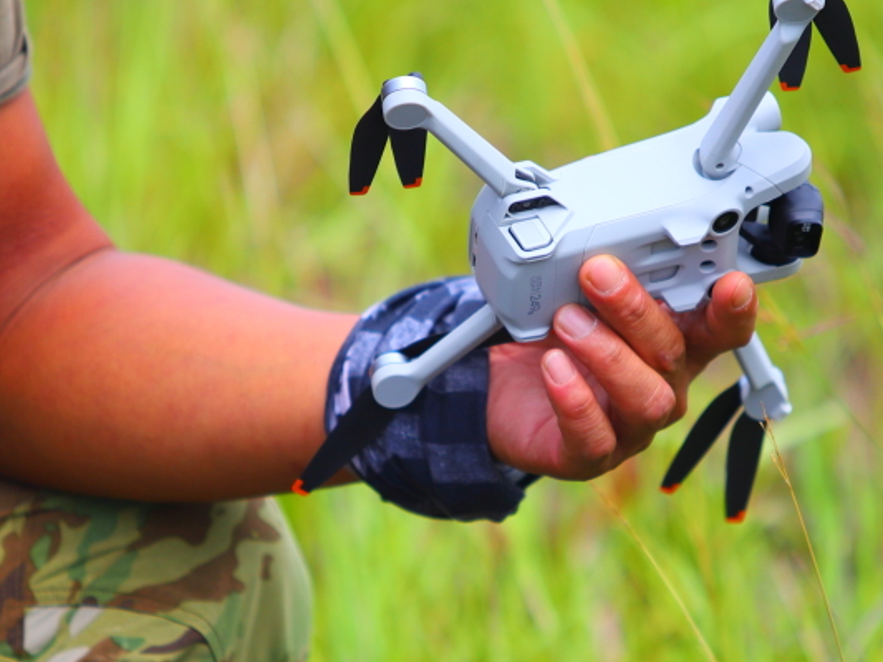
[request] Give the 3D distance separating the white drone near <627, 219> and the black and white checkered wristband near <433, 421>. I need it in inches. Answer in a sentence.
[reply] The straight-line distance between the white drone near <627, 219> and the black and white checkered wristband near <433, 421> is 6.2 in.
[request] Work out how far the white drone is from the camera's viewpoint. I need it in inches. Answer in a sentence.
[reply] The depth of the white drone is 33.2 in.
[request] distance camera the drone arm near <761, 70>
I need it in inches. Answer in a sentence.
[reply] The distance between the lens and the drone arm near <761, 70> is 32.1 in.
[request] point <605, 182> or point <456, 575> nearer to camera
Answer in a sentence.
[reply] Of point <605, 182> and point <456, 575>, the shallower in depth is point <605, 182>.
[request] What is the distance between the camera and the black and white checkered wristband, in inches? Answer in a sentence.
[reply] In camera coordinates, the black and white checkered wristband has a depth of 37.2 in.
